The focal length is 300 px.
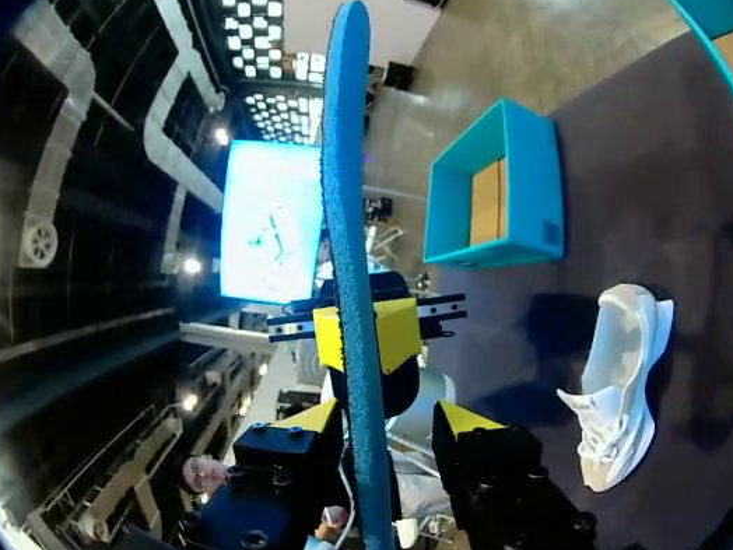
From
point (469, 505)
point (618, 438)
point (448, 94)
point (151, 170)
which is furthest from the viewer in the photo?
point (151, 170)

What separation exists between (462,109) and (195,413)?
7942 mm

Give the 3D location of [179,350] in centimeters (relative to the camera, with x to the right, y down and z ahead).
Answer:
(-433.6, 164.1, 564.1)

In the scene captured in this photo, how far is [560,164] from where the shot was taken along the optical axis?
467 millimetres

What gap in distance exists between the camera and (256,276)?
6.044ft

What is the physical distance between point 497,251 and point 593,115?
0.34 m

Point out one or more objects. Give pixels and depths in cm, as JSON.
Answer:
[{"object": "white sneaker", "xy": [614, 371], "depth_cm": 24.1}]

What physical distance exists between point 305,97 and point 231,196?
20.781 ft

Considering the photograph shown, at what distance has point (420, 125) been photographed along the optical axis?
402.2 cm

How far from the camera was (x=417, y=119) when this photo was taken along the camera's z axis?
4238mm

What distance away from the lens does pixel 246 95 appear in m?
6.22

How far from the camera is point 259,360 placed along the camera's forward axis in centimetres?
644.2

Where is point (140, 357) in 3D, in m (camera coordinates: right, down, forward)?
(-4.670, 1.564, 4.544)

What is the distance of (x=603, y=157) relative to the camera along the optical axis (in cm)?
35.4

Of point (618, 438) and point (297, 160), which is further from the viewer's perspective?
point (297, 160)

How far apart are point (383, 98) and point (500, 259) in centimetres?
689.6

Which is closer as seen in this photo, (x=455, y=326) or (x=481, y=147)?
(x=481, y=147)

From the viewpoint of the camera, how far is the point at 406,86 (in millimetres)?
5018
